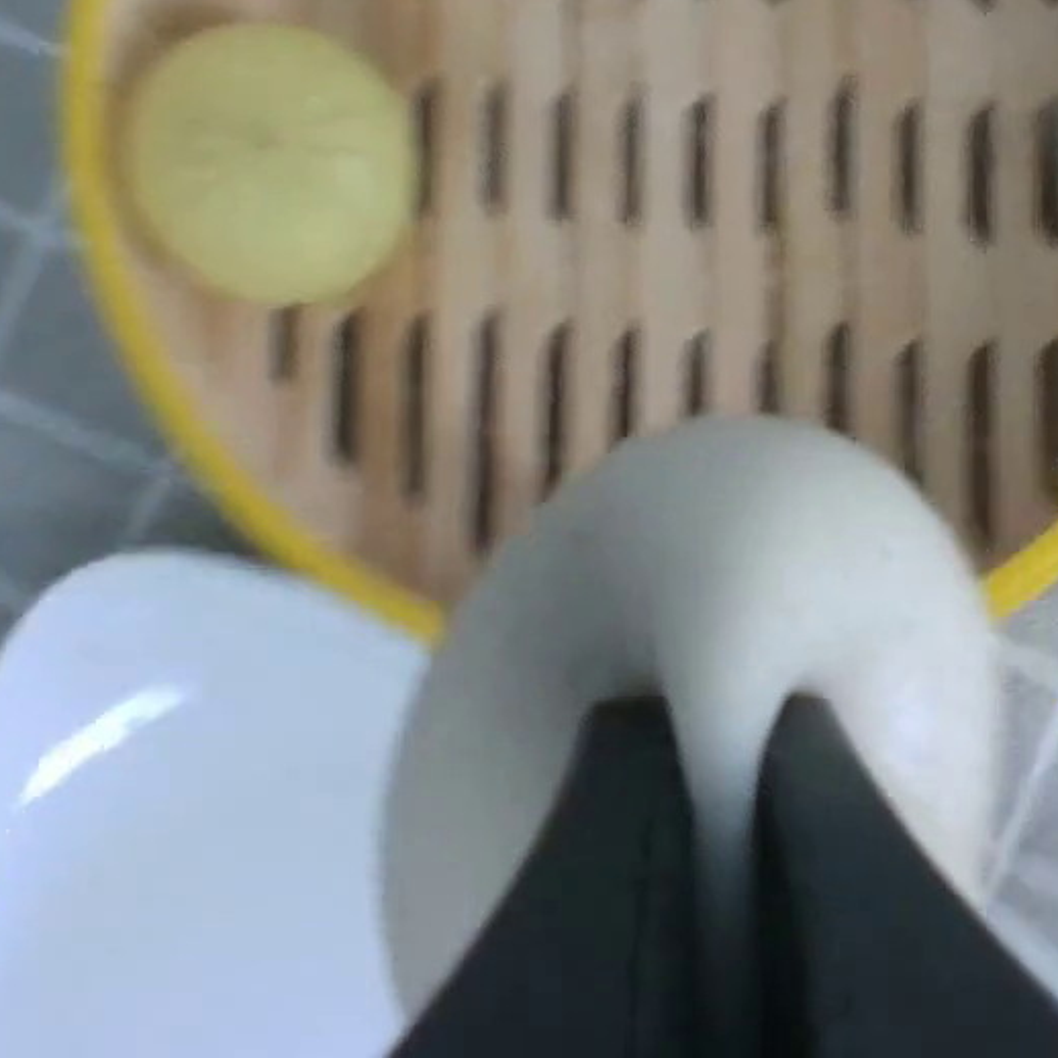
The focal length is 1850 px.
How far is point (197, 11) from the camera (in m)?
0.37
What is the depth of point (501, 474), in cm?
36.0
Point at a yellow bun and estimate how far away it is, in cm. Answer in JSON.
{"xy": [262, 115], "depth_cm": 35.4}
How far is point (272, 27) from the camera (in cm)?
36.2
